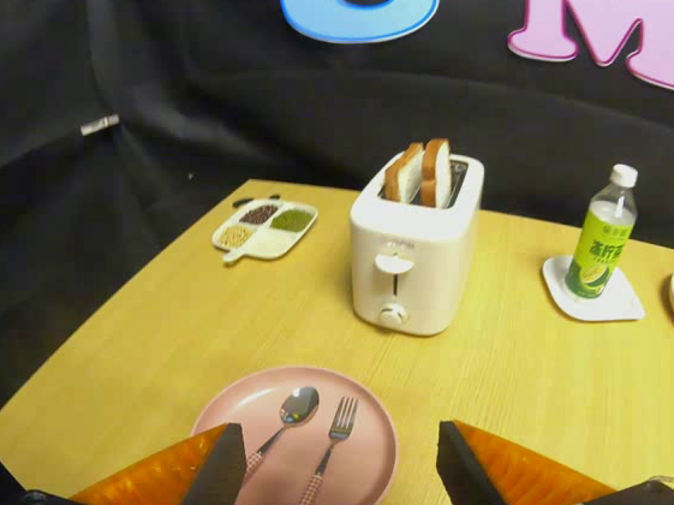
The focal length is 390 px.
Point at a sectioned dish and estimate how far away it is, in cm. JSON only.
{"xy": [264, 229], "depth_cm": 68.0}
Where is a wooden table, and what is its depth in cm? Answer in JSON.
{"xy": [586, 407], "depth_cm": 35.1}
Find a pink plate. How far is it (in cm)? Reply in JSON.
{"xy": [368, 455], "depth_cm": 33.5}
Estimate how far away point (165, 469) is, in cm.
10.3
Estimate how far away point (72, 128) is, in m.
0.725
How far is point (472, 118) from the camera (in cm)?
62.5
